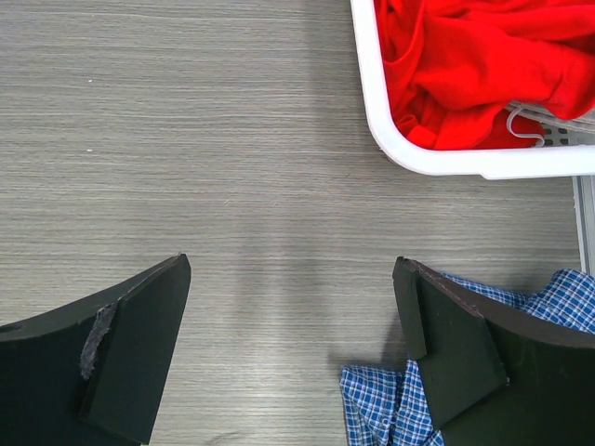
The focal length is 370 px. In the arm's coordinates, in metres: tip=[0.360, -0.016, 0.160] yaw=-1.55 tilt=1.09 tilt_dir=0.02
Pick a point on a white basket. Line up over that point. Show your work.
White basket: pixel (569, 155)
Where the gripper would land: (291, 284)
Error right in the image ≈ 0.155 m
Error up in the image ≈ 0.068 m
Image right, in the arm's axes = (cos(yaw), sin(yaw)) = (cos(-1.55), sin(-1.55)) = (0.021, -1.000)
Image up, in the arm's axes = (-sin(yaw), cos(yaw)) = (1.000, 0.021)
Move = error right × image right + error up × image up = 0.155 × (0.021, -1.000) + 0.068 × (1.000, 0.021) = (0.071, -0.154) m
New position = tip + move = (0.360, -0.016) + (0.071, -0.154) = (0.431, -0.170) m
Length of the move = √(0.071² + (-0.154)²) = 0.170 m
Lined up to begin with (within 0.02 m)? 0.170 ≥ 0.02, so no
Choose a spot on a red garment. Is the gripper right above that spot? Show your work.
Red garment: pixel (459, 58)
Where the gripper would land: (291, 284)
Error right in the image ≈ 0.098 m
Error up in the image ≈ 0.129 m
Image right, in the arm's axes = (cos(yaw), sin(yaw)) = (cos(-1.55), sin(-1.55)) = (0.021, -1.000)
Image up, in the arm's axes = (-sin(yaw), cos(yaw)) = (1.000, 0.021)
Move = error right × image right + error up × image up = 0.098 × (0.021, -1.000) + 0.129 × (1.000, 0.021) = (0.131, -0.095) m
New position = tip + move = (0.360, -0.016) + (0.131, -0.095) = (0.491, -0.111) m
Length of the move = √(0.131² + (-0.095)²) = 0.162 m
Lined up (within 0.02 m)? 0.162 ≥ 0.02, so no
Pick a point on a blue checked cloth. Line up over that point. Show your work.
Blue checked cloth: pixel (387, 413)
Where the gripper would land: (291, 284)
Error right in the image ≈ 0.064 m
Error up in the image ≈ -0.085 m
Image right, in the arm's axes = (cos(yaw), sin(yaw)) = (cos(-1.55), sin(-1.55)) = (0.021, -1.000)
Image up, in the arm's axes = (-sin(yaw), cos(yaw)) = (1.000, 0.021)
Move = error right × image right + error up × image up = 0.064 × (0.021, -1.000) + (-0.085) × (1.000, 0.021) = (-0.084, -0.066) m
New position = tip + move = (0.360, -0.016) + (-0.084, -0.066) = (0.276, -0.082) m
Length of the move = √((-0.084)² + (-0.066)²) = 0.107 m
Lined up to begin with (within 0.02 m)? 0.107 ≥ 0.02, so no
